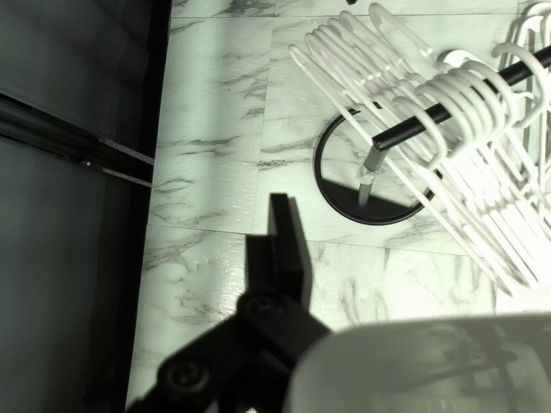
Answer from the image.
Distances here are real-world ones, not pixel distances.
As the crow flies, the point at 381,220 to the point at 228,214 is 0.20 m.
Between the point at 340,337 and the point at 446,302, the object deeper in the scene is the point at 446,302.
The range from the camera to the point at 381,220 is 0.63 m.
